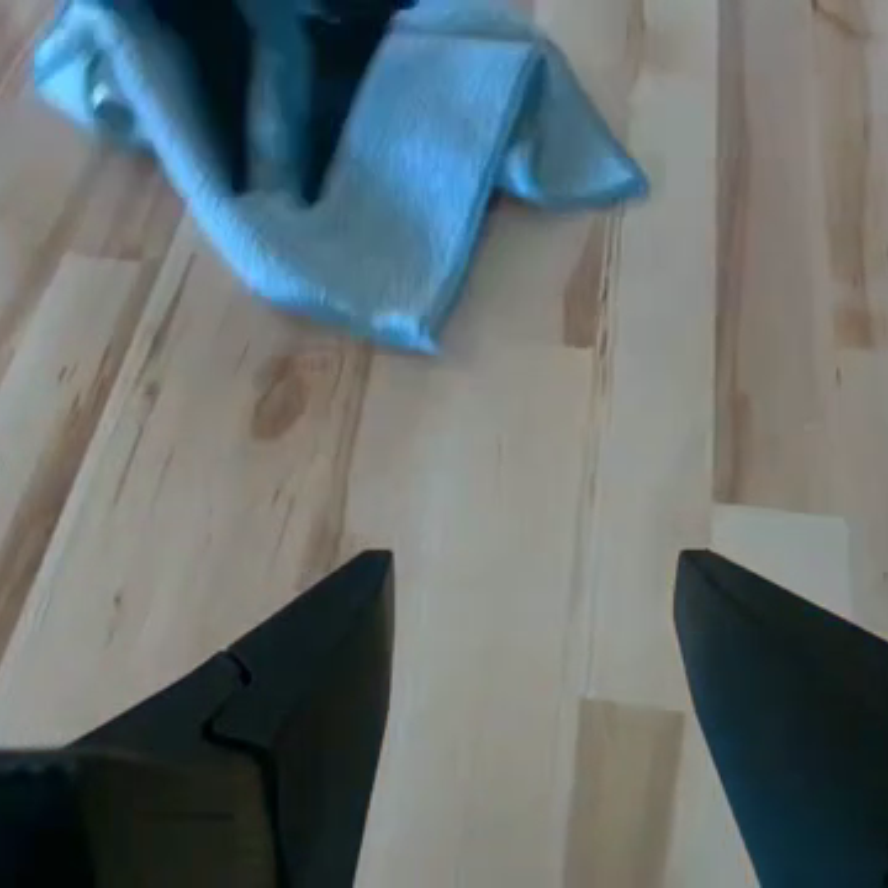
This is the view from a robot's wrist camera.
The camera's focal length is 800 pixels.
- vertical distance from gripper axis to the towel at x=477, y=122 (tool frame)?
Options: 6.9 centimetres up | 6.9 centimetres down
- 6.9 centimetres up
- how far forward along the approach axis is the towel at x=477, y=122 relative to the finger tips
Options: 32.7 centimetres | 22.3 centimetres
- 22.3 centimetres
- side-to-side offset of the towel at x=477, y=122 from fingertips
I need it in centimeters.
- 1.0 centimetres to the left.
